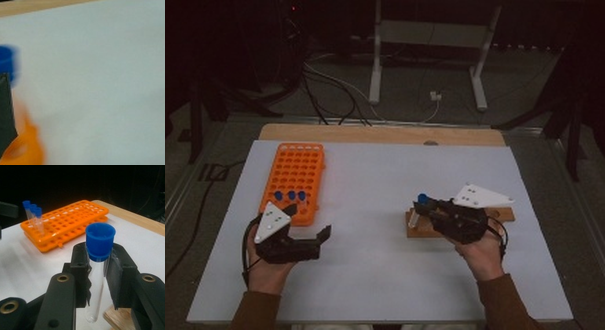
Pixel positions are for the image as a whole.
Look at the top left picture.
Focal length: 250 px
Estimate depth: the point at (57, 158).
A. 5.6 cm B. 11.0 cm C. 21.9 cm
C
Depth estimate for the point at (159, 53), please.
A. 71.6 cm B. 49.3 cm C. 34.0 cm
C
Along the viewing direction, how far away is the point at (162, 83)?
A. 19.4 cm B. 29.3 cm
B
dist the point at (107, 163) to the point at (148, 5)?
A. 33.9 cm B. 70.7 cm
A
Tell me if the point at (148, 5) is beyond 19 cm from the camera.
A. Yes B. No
A
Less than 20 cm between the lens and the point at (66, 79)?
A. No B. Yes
A
